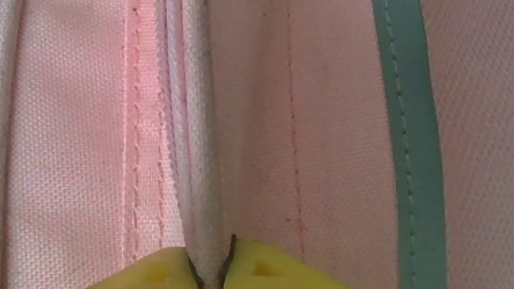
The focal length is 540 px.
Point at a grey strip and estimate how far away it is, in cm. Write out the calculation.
Position in the image: (403, 45)
Opposite edges: (381, 68), (428, 63)
Span in the image = √((428 - 381)² + (68 - 63)²) = 47 px
Physical span ≈ 1.2 cm
Depth = focal length · physical span / span in the image = 540 · 1.2 / 47 = 13.8 cm
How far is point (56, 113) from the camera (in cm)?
12.4
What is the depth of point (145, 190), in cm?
11.4
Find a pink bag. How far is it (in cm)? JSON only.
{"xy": [305, 12], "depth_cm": 13.4}
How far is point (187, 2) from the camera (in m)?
0.103
